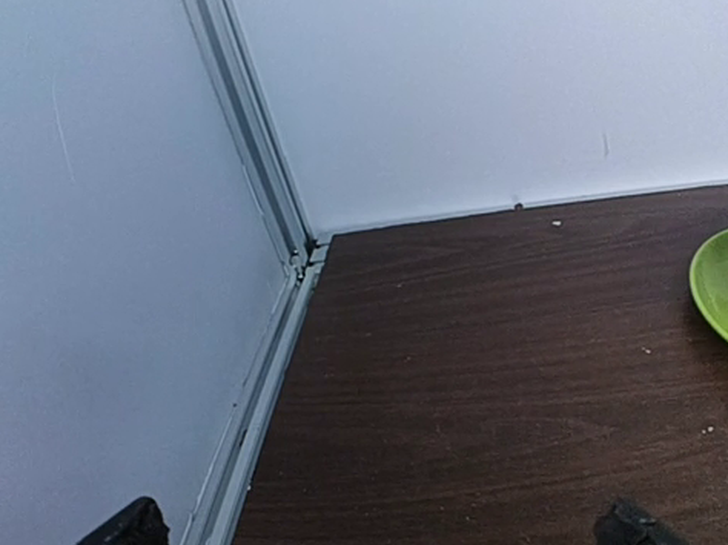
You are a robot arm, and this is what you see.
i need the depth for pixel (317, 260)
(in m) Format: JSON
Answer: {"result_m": 0.459}
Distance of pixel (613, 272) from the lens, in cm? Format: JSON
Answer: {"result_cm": 34.0}
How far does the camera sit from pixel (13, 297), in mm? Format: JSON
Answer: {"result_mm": 194}
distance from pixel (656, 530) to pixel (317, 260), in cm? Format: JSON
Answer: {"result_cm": 40.1}
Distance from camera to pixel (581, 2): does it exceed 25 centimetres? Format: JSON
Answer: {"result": true}
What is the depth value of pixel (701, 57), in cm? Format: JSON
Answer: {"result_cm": 36.3}
